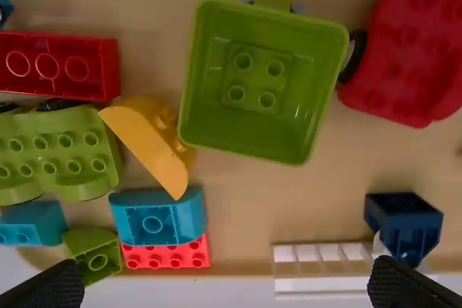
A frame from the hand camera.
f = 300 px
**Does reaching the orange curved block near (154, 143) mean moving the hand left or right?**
Should be left.

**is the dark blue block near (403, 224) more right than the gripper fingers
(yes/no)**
yes

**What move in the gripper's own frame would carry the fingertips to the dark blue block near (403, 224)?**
Move 102 mm right, 33 mm down and 69 mm forward.

